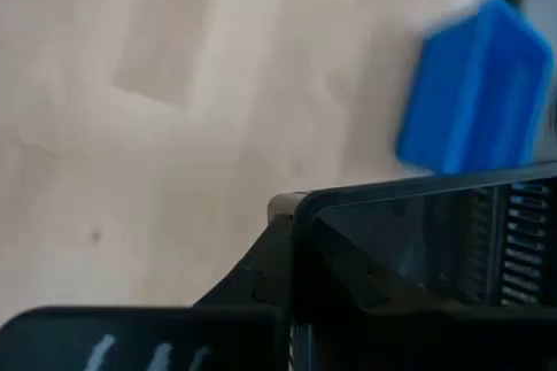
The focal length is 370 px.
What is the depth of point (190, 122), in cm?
24.8
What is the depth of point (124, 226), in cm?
23.5
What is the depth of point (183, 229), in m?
0.254
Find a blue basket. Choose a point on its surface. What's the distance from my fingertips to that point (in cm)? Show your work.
Where the fingertips would meet: pixel (294, 229), depth ≈ 10.9 cm
Blue basket: pixel (482, 100), depth ≈ 37.8 cm
Ahead = object depth - fingertip depth = 37.8 - 10.9 = 26.9 cm
Right of the fingertips ≈ 21.9 cm
Down from the fingertips ≈ -8.6 cm
Distance = sqrt(ahead^2 + right^2 + down^2) = sqrt(26.9^2 + 21.9^2 + (-8.6)^2) = 35.7 cm
